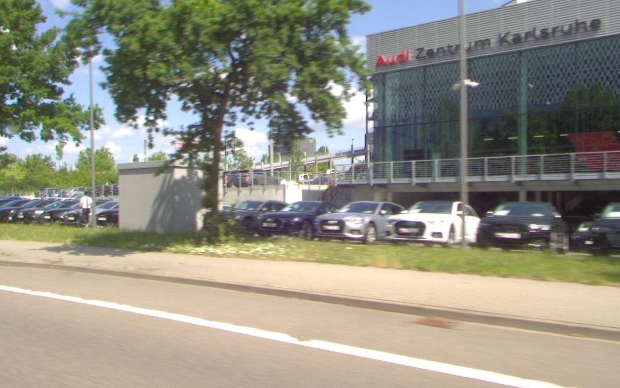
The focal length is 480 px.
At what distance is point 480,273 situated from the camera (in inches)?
348

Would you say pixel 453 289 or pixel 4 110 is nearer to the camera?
pixel 453 289

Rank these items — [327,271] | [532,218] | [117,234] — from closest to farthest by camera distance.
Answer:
[327,271] → [532,218] → [117,234]

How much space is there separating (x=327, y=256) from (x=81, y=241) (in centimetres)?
954

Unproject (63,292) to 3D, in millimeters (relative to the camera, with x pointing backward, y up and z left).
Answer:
(-8388, -1641, 4279)

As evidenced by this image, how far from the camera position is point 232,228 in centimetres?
1425

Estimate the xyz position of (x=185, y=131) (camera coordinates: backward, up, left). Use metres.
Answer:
(-14.16, 1.76, 3.64)

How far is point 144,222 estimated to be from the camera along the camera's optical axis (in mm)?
19444

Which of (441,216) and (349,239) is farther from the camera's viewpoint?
(349,239)

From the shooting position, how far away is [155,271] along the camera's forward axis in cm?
1027

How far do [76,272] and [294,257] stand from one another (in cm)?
490

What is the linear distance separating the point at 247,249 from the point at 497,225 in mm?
6393

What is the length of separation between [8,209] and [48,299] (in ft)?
77.7

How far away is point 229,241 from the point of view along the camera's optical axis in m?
14.1

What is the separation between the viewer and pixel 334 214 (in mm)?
15418

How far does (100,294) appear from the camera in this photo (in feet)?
26.5

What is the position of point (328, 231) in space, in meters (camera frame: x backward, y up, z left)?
(-15.16, -1.14, -0.58)

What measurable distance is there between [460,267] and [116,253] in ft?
29.7

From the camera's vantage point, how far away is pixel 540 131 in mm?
41154

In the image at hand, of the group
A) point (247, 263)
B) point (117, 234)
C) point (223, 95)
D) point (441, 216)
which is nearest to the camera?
point (247, 263)

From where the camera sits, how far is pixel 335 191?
3903 centimetres

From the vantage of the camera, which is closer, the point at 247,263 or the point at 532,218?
the point at 247,263

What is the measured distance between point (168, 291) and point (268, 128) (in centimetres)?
710
